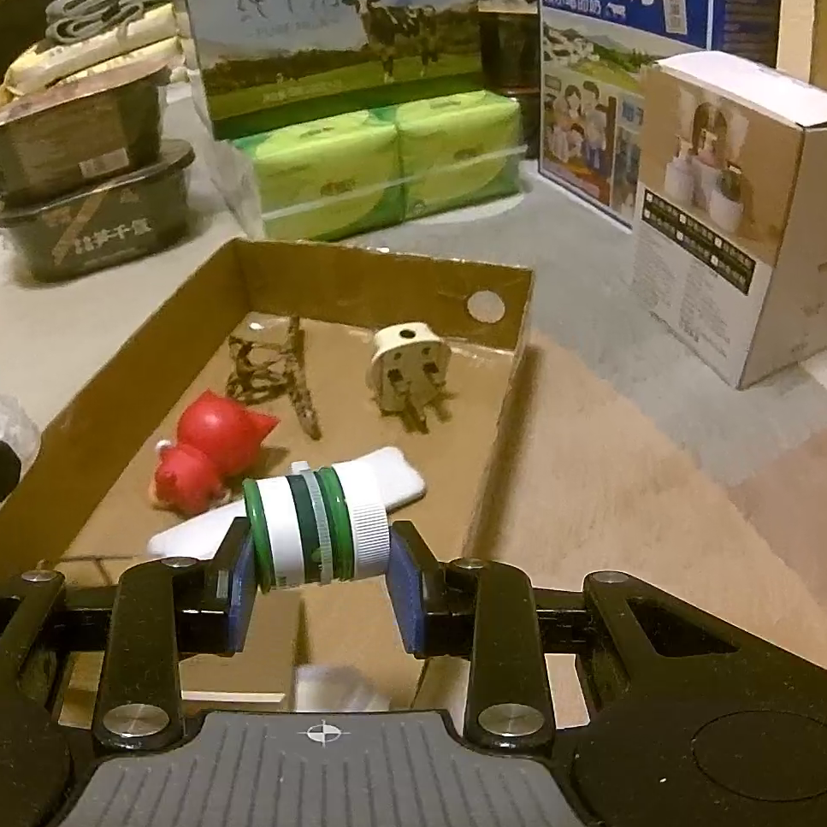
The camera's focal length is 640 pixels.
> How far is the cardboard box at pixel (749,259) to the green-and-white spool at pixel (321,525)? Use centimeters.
roughly 32.8 centimeters
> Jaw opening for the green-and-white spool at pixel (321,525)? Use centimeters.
That'd be about 2.9 centimeters.
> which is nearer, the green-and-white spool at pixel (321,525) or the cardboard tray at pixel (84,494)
Going with the green-and-white spool.
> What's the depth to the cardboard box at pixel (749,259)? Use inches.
It's roughly 12.3 inches from the lens.
